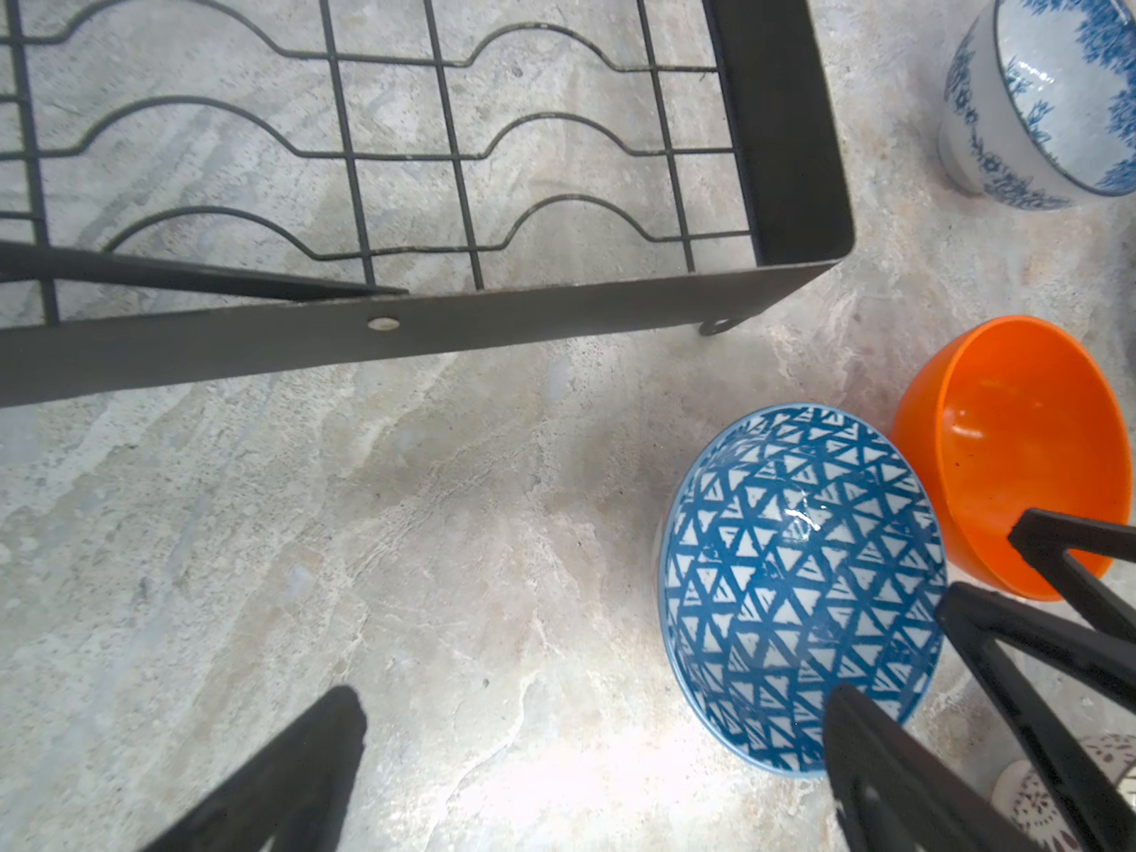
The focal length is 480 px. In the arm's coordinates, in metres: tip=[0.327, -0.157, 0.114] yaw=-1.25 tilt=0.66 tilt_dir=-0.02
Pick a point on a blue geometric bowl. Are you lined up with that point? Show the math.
Blue geometric bowl: pixel (800, 557)
Spot straight below the gripper: (524, 611)
Error right in the picture ≈ 0.122 m
Error up in the picture ≈ 0.018 m
Picture right, in the arm's axes = (cos(yaw), sin(yaw)) = (cos(-1.25), sin(-1.25)) = (0.315, -0.949)
Picture up, in the arm's axes = (-sin(yaw), cos(yaw)) = (0.949, 0.315)
Move = error right · picture right + error up · picture up = 0.122 · (0.315, -0.949) + 0.018 · (0.949, 0.315) = (0.056, -0.110) m
Target = tip + move = (0.327, -0.157) + (0.056, -0.110) = (0.383, -0.267) m
Distance to move = √(0.056² + (-0.110)²) = 0.123 m
Lined up (within 0.02 m)? 0.123 ≥ 0.02, so no
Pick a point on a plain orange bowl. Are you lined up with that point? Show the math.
Plain orange bowl: pixel (1009, 424)
Spot straight below the gripper: (524, 611)
Error right in the picture ≈ 0.242 m
Error up in the picture ≈ 0.076 m
Picture right, in the arm's axes = (cos(yaw), sin(yaw)) = (cos(-1.25), sin(-1.25)) = (0.315, -0.949)
Picture up, in the arm's axes = (-sin(yaw), cos(yaw)) = (0.949, 0.315)
Move = error right · picture right + error up · picture up = 0.242 · (0.315, -0.949) + 0.076 · (0.949, 0.315) = (0.148, -0.206) m
Target = tip + move = (0.327, -0.157) + (0.148, -0.206) = (0.475, -0.363) m
Distance to move = √(0.148² + (-0.206)²) = 0.254 m
Lined up (within 0.02 m)? 0.254 ≥ 0.02, so no
